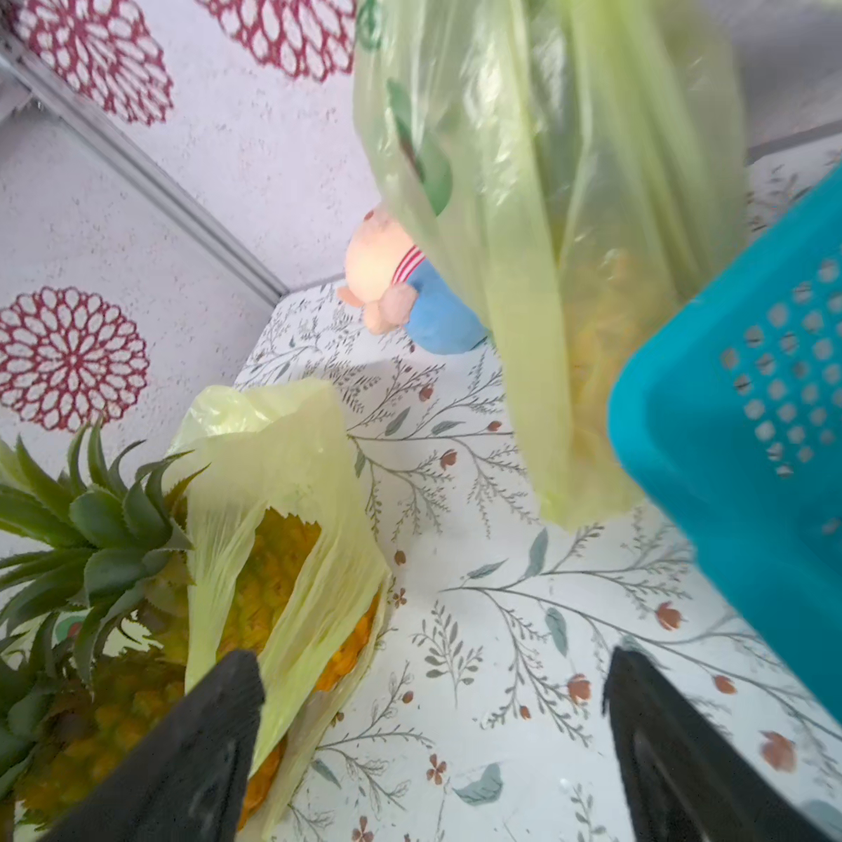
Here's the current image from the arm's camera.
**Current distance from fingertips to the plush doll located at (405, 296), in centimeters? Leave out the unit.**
28.3

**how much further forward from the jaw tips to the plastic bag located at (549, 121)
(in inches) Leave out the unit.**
4.6

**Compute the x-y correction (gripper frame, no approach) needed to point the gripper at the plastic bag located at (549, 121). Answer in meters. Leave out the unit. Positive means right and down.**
+0.037, -0.099

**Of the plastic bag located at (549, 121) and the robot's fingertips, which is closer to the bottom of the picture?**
the robot's fingertips

